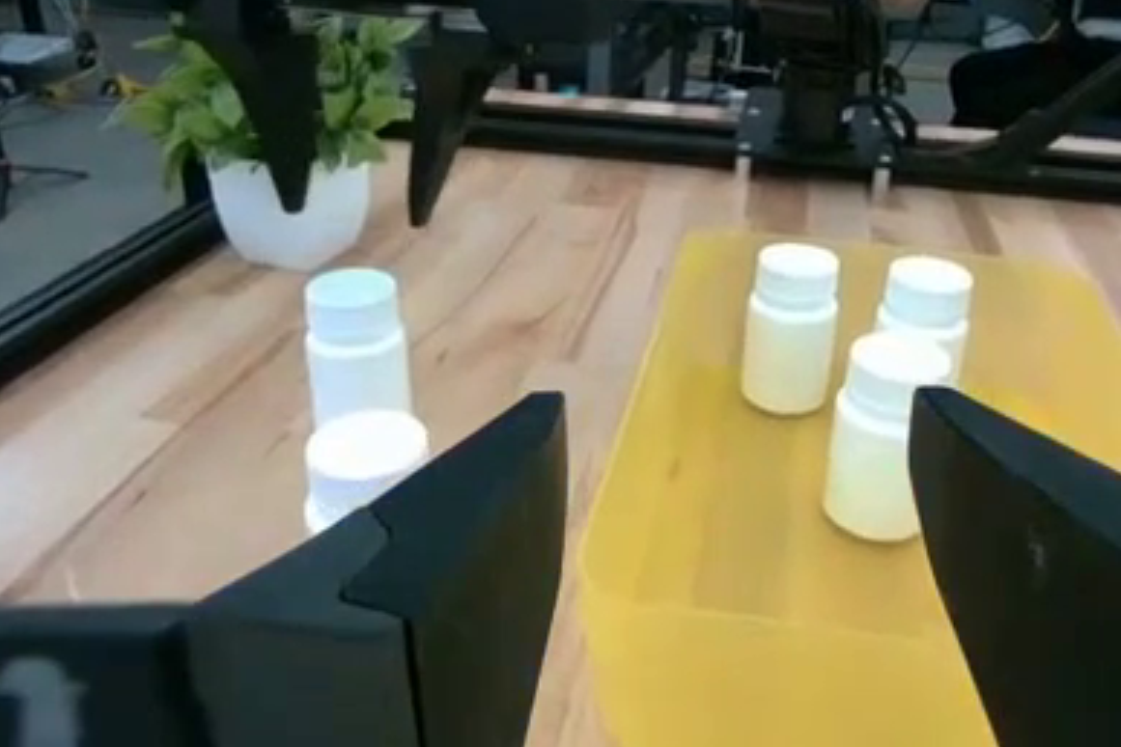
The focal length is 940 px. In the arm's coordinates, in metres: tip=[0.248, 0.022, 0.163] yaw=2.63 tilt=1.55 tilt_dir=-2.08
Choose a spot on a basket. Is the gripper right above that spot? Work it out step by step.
Basket: pixel (687, 580)
Going straight down, the gripper lands: below the picture
Gap right in the picture ≈ 0.006 m
Gap up in the picture ≈ 0.173 m
Picture right, in the arm's axes = (cos(yaw), sin(yaw)) = (cos(2.63), sin(2.63)) = (-0.872, 0.490)
Picture up, in the arm's axes = (-sin(yaw), cos(yaw)) = (-0.490, -0.872)
Move = gap right · picture right + gap up · picture up = 0.006 · (-0.872, 0.490) + 0.173 · (-0.490, -0.872) = (-0.090, -0.148) m
Goal = tip + move = (0.248, 0.022) + (-0.090, -0.148) = (0.158, -0.126) m
Distance to move = √((-0.090)² + (-0.148)²) = 0.173 m
Lined up (within 0.02 m)? 0.173 ≥ 0.02, so no
